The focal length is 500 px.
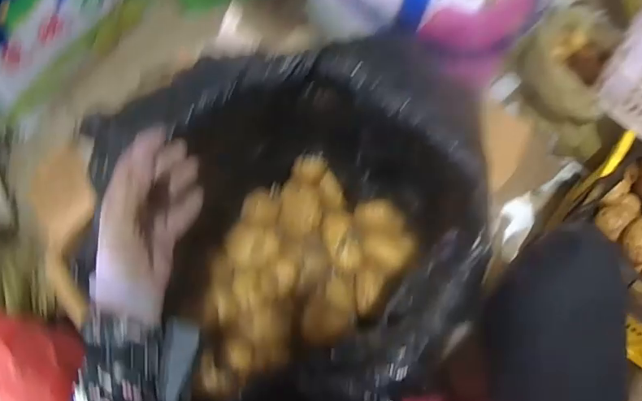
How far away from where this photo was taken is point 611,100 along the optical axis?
710 mm

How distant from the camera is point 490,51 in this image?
778mm

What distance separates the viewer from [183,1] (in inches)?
40.47

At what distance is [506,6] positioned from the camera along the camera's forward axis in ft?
2.196

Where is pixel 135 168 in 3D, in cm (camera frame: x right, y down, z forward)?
(-15.7, -2.4, 39.8)

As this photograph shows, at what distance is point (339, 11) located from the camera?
89.7 cm

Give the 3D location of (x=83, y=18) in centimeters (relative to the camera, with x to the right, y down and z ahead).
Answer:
(-48.6, -32.6, 85.3)

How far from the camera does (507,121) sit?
59.6cm

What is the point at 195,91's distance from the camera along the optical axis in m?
0.595

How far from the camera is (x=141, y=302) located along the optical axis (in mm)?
380

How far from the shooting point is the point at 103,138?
1.846ft

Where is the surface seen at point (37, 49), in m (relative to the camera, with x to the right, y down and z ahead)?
(-0.557, -0.257, 0.806)
